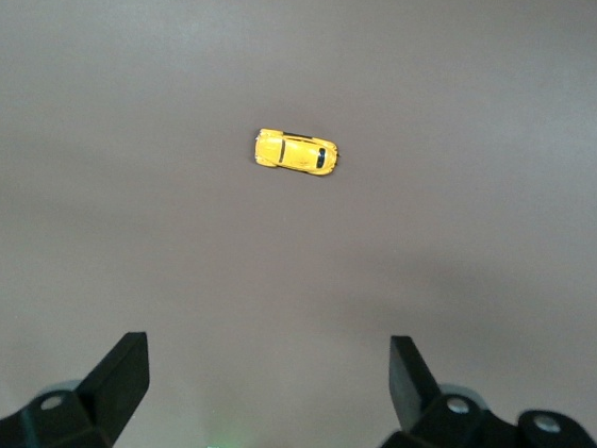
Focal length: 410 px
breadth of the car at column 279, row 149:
1.9 in
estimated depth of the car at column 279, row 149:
20.8 in
